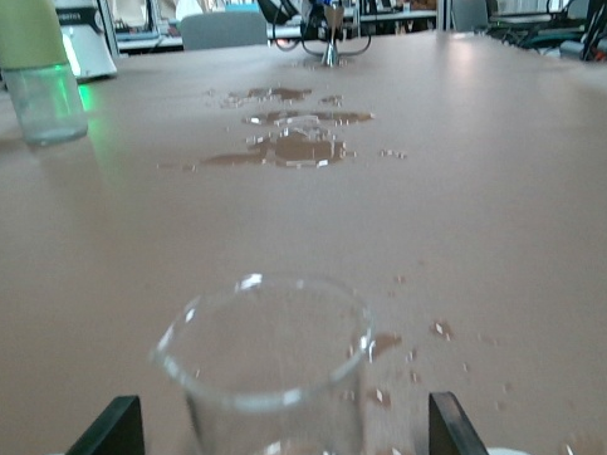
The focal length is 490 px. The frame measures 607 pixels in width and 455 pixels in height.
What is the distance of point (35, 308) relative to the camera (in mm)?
248

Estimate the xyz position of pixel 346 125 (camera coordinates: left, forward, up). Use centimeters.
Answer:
(-4.9, 54.6, 11.6)

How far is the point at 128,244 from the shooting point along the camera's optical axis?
1.008 feet

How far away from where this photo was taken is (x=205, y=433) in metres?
0.167

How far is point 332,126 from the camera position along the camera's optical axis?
1.787 feet

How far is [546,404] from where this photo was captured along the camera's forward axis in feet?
0.541

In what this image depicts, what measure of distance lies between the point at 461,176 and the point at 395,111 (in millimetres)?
240

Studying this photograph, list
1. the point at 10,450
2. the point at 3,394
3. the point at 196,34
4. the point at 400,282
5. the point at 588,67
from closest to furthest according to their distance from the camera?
1. the point at 10,450
2. the point at 3,394
3. the point at 400,282
4. the point at 588,67
5. the point at 196,34

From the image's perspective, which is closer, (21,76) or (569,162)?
(569,162)

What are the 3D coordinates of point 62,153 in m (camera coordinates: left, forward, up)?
(0.256, 0.521, 0.078)

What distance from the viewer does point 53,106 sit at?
0.560 metres

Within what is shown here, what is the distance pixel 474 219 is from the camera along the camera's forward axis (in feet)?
0.984

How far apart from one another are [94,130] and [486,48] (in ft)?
3.015

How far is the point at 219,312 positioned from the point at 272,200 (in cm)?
13.8

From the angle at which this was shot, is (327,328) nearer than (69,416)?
No

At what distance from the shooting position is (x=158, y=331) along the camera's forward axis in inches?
8.74

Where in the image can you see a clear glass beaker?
(269,394)

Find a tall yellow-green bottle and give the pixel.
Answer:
[27, 30]

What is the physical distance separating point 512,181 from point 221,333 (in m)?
0.246
